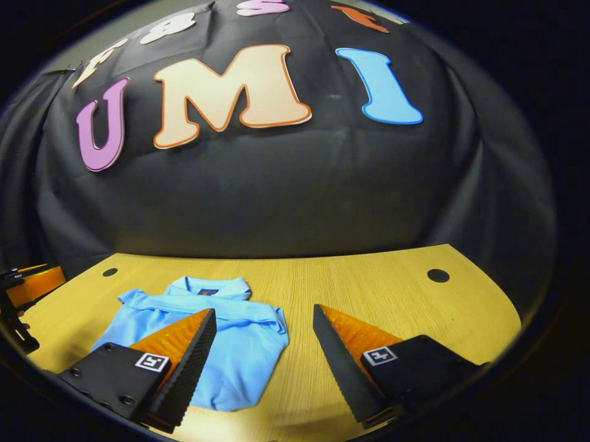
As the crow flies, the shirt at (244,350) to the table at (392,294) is twenty-seven centimetres.
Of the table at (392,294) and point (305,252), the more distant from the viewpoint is point (305,252).
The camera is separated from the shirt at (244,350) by twenty centimetres.
